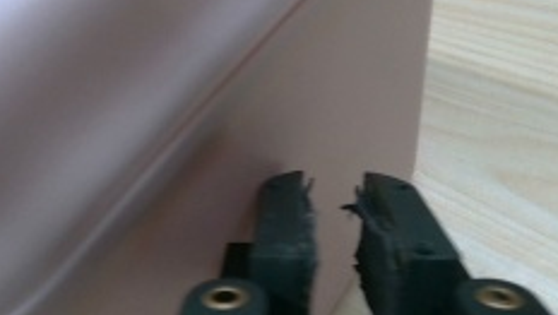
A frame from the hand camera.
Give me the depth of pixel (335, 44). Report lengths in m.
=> 0.098 meters.
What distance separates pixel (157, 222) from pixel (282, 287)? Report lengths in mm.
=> 22 millimeters.
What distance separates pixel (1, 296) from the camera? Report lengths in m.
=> 0.066 meters.
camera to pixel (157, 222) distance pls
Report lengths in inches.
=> 3.2 inches.
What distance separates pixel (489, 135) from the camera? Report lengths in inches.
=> 8.7 inches.
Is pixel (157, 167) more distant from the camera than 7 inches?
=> No.
